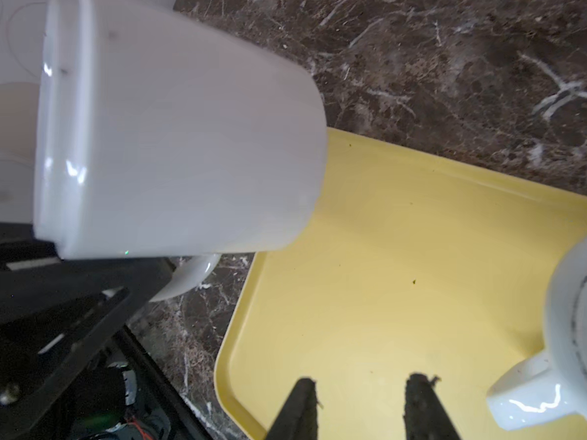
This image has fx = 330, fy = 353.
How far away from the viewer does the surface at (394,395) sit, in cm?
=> 24.6 cm
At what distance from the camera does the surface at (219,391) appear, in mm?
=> 349 mm
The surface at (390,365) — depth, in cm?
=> 25.1 cm
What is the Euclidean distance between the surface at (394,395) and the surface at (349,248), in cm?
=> 11.3 cm
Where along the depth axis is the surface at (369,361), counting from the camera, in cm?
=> 26.3 cm
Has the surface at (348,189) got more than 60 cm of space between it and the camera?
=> No
